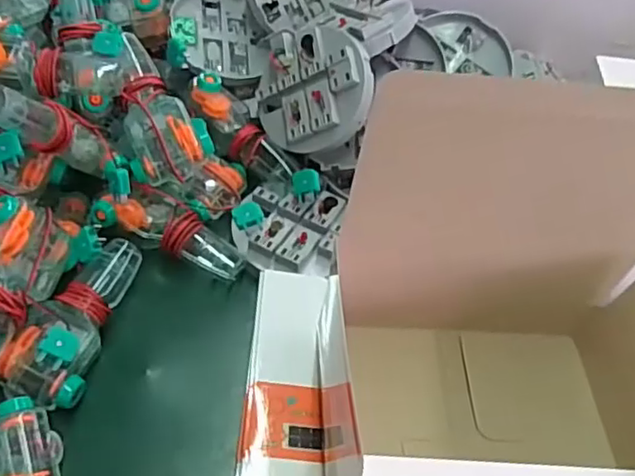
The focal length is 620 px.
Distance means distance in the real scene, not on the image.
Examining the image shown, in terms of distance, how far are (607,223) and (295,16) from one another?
35.3 centimetres

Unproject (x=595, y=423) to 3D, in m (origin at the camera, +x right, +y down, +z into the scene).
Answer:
(0.167, 0.112, 0.390)

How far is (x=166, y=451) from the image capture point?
39.2cm

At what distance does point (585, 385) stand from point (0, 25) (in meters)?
0.481

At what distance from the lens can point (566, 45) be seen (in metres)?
0.664

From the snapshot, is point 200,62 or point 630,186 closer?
point 630,186

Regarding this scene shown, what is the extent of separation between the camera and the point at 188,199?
0.493 meters

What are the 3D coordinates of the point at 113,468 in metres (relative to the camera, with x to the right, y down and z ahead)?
(-0.126, 0.142, 0.373)

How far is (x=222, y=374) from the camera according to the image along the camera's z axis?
1.406 feet

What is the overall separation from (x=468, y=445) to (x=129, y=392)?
21.6cm

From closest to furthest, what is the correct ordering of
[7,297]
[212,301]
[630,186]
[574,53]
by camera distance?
1. [630,186]
2. [7,297]
3. [212,301]
4. [574,53]

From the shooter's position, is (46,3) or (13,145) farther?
(46,3)

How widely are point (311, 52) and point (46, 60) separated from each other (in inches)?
8.00

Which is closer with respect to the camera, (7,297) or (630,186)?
(630,186)

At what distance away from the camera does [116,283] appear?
16.88 inches

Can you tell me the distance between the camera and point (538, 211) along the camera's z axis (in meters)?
0.340

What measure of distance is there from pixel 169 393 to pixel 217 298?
81 mm

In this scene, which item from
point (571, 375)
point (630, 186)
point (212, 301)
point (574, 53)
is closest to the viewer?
point (630, 186)

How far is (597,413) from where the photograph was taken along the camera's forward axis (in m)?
0.394

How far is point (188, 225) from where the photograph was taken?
1.524 feet

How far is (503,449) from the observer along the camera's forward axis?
374 millimetres

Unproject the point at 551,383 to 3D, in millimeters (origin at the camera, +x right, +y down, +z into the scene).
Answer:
(146, 92, 403)

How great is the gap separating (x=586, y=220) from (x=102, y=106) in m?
0.355
